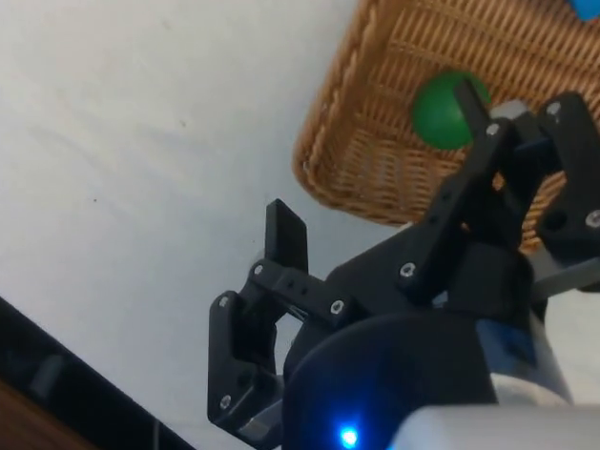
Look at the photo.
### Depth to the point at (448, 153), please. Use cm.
about 38.0 cm

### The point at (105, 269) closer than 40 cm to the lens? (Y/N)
N

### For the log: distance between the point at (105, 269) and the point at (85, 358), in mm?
about 152 mm

